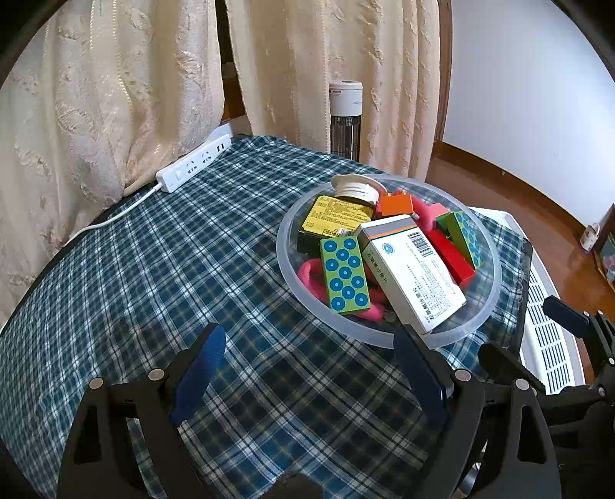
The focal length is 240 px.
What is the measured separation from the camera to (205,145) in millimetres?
407

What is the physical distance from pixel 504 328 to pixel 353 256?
6.51 inches

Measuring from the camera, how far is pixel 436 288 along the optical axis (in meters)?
0.170

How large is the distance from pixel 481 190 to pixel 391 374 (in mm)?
2192

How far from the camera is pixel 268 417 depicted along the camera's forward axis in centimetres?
14.2

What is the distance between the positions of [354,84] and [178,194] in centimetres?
51.1

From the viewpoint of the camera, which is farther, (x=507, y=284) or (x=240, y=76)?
(x=240, y=76)

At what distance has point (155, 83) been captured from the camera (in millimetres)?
299

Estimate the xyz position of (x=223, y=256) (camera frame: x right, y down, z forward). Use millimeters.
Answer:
(-94, -5, 252)

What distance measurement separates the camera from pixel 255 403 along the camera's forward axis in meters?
0.149

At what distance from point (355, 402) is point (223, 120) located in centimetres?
61.9

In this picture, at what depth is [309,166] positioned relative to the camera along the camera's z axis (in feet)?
1.235

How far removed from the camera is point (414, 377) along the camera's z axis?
3.25 inches

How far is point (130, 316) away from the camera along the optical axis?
7.97 inches

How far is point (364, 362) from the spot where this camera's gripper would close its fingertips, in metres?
0.072

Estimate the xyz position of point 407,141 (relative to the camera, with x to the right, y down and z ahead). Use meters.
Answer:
(0.518, -0.626, 1.052)

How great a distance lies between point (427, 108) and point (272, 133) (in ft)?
3.217

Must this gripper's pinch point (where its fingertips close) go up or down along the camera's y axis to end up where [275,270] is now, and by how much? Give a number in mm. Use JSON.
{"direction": "up", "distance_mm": 25}

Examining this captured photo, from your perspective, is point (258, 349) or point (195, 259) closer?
point (258, 349)

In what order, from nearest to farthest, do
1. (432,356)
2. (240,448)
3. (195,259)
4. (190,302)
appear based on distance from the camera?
(432,356)
(240,448)
(190,302)
(195,259)

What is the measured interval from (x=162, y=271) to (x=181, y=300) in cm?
6.0

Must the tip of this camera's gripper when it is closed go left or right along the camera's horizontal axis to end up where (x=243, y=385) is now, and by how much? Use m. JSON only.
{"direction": "left", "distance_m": 0.050}

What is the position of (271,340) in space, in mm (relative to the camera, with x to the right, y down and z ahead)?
(-30, 66, 184)

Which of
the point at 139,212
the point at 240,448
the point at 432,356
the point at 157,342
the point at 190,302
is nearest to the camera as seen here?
the point at 432,356

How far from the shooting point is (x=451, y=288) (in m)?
0.174

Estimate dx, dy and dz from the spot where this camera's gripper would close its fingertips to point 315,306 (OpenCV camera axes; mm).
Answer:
(6, -2, 36)

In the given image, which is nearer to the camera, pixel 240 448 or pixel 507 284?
pixel 240 448
